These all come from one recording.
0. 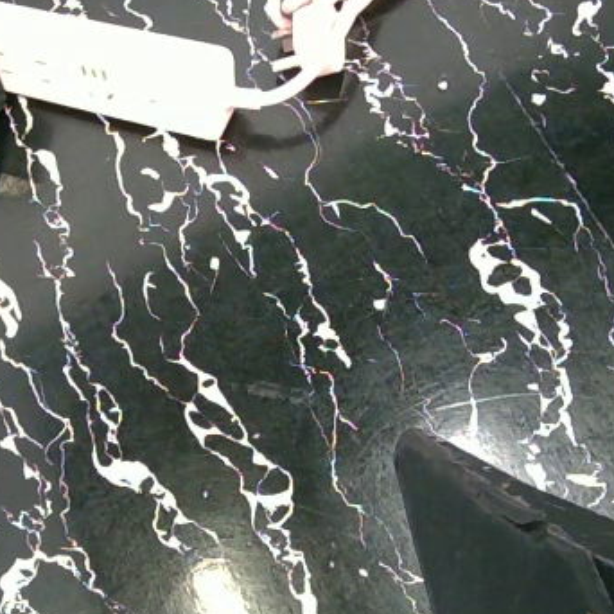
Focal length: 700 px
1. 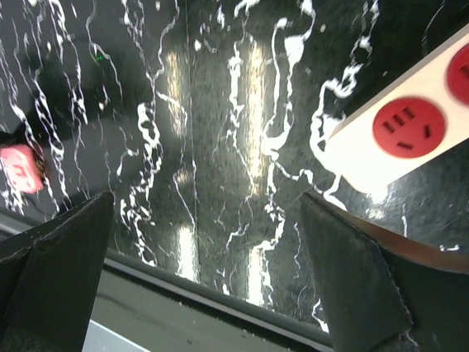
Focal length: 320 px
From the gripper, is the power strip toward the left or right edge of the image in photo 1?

right

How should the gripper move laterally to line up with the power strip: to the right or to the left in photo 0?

left

